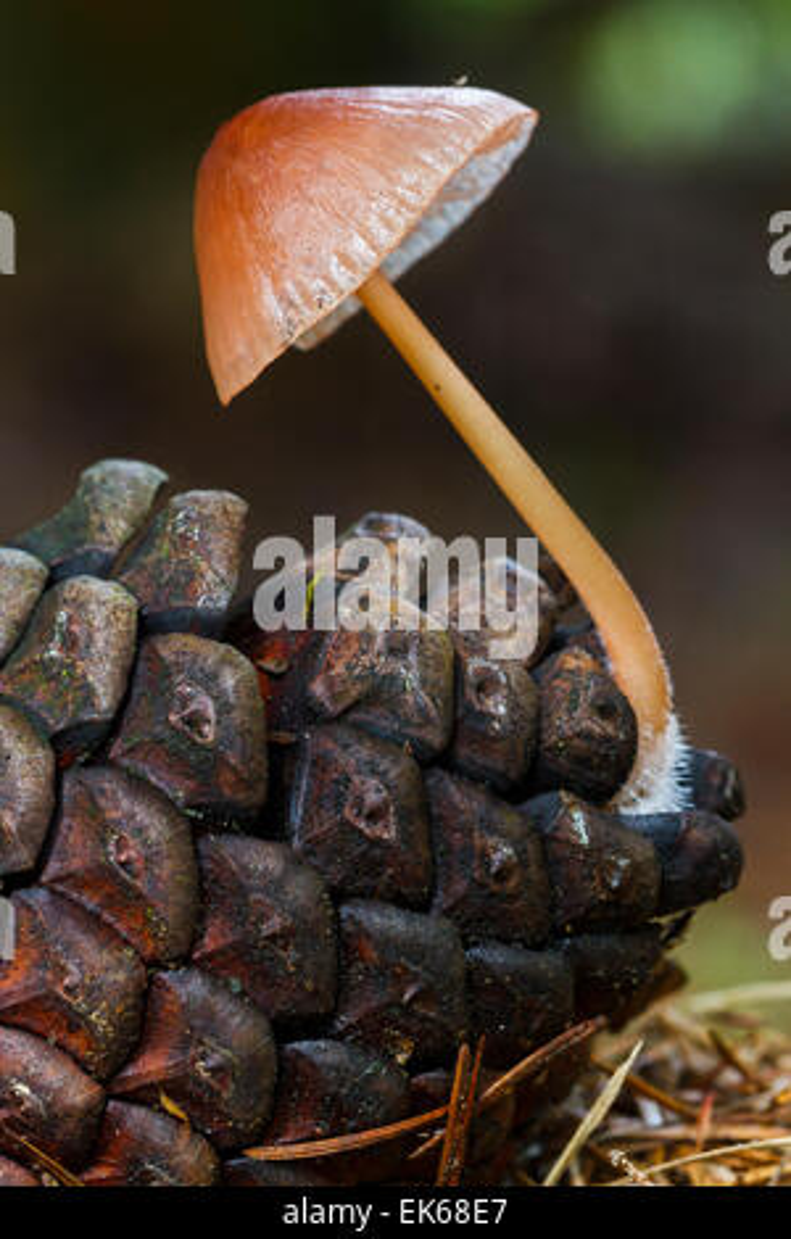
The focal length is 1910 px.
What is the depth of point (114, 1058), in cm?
10.6
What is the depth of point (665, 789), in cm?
12.2
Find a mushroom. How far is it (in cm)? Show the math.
Pixel: (344, 251)
Edge pixels: (264, 98), (681, 794)
Size in the image = √((681 − 264)² + (794 − 98)²) = 811 px
Physical size ≈ 4.9 cm
Distance from the camera = focal length × physical size / size in the image = 1910 × 4.9 / 811 = 11.5 cm
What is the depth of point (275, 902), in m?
0.11
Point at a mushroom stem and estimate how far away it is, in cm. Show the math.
Pixel: (547, 525)
Edge pixels: (378, 272), (673, 763)
Size in the image = √((673 − 378)² + (763 − 272)²) = 573 px
Physical size ≈ 3.7 cm
Distance from the camera = focal length × physical size / size in the image = 1910 × 3.7 / 573 = 12.3 cm
